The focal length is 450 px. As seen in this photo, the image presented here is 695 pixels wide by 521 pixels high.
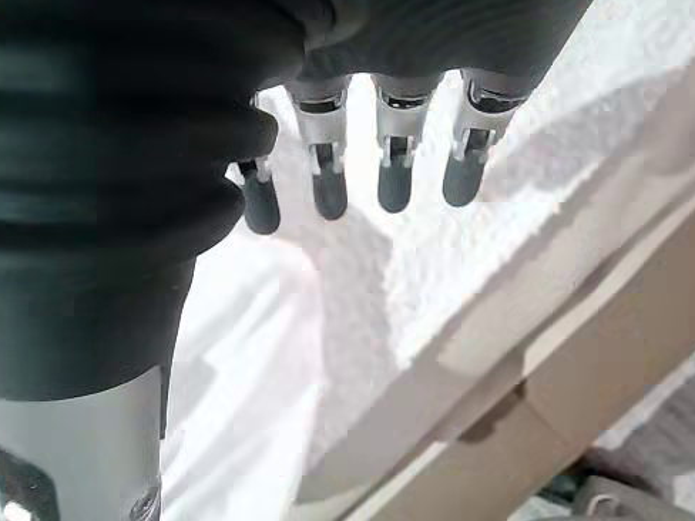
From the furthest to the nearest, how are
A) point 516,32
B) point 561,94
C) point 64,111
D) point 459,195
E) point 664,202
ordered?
1. point 664,202
2. point 561,94
3. point 459,195
4. point 516,32
5. point 64,111

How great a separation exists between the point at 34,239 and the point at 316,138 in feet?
0.331

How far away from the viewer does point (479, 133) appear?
0.135 meters

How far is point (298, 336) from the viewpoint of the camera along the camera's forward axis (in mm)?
253

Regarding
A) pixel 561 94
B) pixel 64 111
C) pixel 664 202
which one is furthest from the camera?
pixel 664 202

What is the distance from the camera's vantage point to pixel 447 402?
0.332m

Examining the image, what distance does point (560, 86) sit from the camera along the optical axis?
0.799 ft

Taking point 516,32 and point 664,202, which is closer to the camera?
point 516,32

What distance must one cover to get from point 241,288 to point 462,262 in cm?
12.4

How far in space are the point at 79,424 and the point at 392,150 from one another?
11.6cm

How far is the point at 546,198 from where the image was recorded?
0.251 m

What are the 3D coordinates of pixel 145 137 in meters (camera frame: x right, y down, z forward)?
(-0.022, -0.013, 0.051)

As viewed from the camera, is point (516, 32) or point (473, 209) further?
point (473, 209)

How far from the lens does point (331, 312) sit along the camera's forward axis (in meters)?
0.249

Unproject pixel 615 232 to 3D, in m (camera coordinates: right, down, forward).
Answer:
(0.186, -0.019, 0.316)

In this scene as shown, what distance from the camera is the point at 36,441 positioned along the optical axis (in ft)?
0.199

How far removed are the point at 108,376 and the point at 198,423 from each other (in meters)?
0.216

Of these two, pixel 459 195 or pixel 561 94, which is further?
pixel 561 94

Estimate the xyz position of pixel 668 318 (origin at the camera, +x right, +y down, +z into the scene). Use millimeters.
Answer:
(254, 46, 355)

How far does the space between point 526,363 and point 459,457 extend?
3.78 inches

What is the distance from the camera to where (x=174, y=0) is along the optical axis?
0.048m

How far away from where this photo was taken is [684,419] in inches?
19.35

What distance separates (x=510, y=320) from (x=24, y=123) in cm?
30.2
